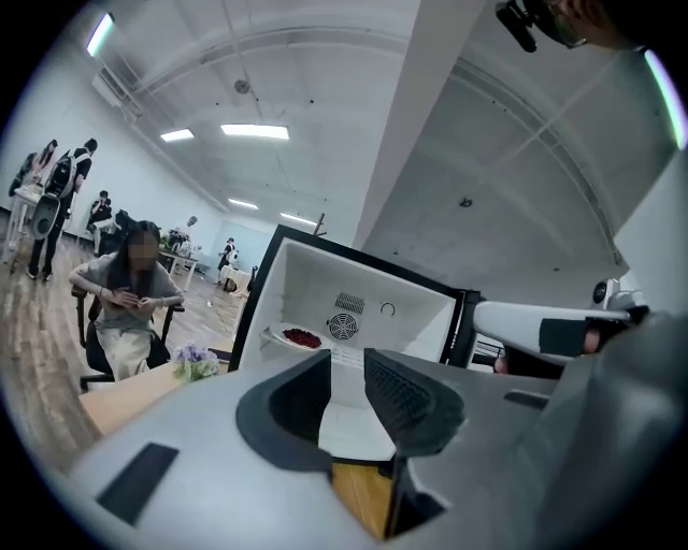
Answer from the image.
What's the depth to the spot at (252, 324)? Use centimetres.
26
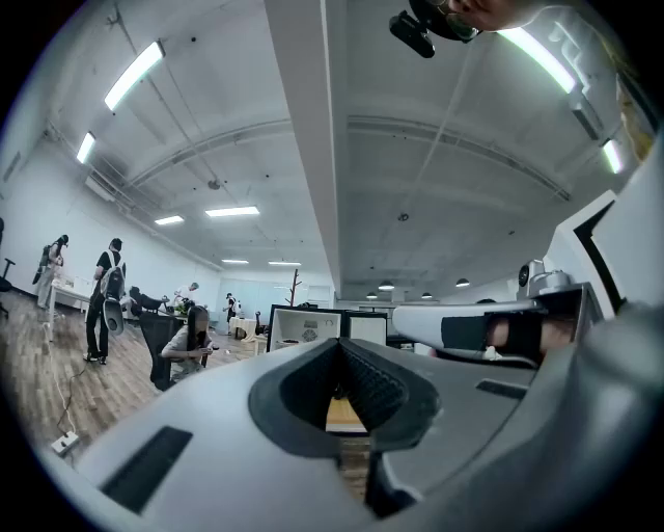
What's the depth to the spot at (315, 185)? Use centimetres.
113
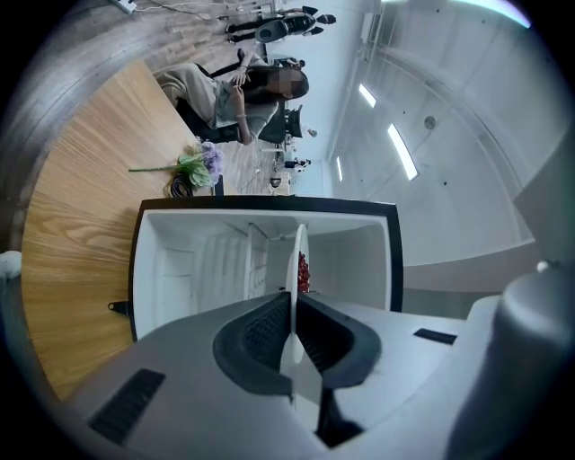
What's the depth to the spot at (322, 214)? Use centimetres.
17
